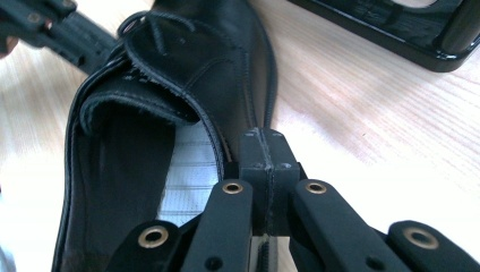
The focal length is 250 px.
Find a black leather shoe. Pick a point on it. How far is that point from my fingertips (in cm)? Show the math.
Where the fingertips would meet: pixel (258, 154), depth ≈ 11.2 cm
Black leather shoe: pixel (172, 82), depth ≈ 11.0 cm
Forward = object depth − fingertip depth = 11.0 − 11.2 = -0.2 cm
Right of the fingertips ≈ -3.9 cm
Down from the fingertips ≈ -3.3 cm
Distance = √(forward² + right² + down²) = √((-0.2)² + (-3.9)² + (-3.3)²) = 5.1 cm
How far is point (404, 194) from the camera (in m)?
0.14
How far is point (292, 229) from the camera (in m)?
0.08
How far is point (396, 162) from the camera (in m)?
0.15
